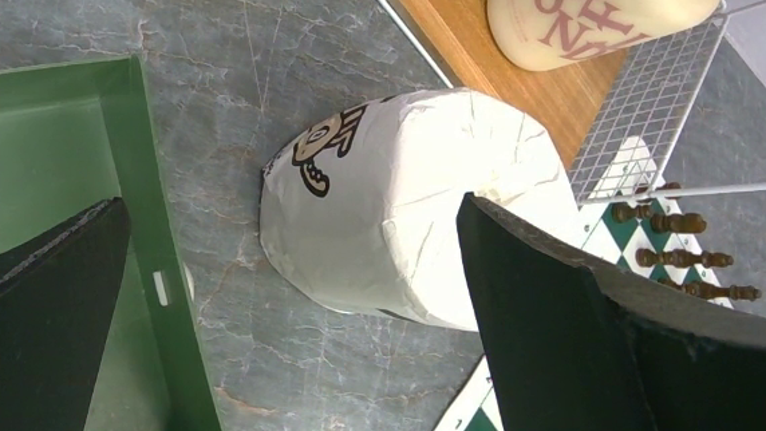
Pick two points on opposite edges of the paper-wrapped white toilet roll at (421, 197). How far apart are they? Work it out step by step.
Physical span ≈ 8.9 cm
Opposite edges: (404, 316), (437, 91)
Span in the image = sqrt((437 - 404)^2 + (316 - 91)^2) = 227 px
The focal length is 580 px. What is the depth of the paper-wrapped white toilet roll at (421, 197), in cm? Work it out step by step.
Distance from the camera = focal length * physical span / span in the image = 580 * 8.9 / 227 = 22.7 cm
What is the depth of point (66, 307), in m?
0.109
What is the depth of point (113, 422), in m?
0.247
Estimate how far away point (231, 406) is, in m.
0.279
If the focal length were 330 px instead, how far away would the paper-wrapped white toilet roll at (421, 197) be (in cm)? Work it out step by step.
Distance from the camera = focal length * physical span / span in the image = 330 * 8.9 / 227 = 12.9 cm
